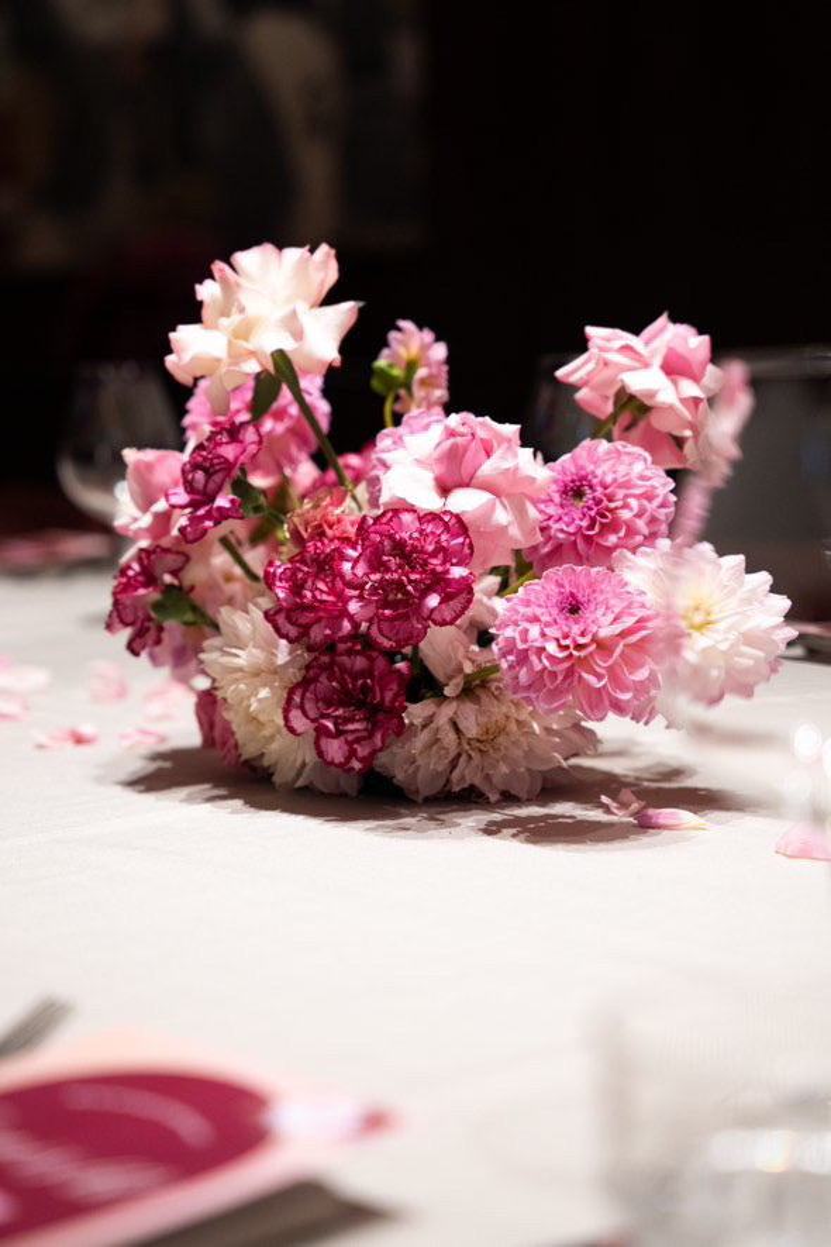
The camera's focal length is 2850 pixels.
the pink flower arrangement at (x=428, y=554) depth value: 1.24 m
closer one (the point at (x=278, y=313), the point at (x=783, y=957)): the point at (x=783, y=957)
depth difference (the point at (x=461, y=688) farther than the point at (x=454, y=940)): 0.20 m
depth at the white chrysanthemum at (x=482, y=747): 1.28 m
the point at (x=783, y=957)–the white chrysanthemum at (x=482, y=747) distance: 0.27 m
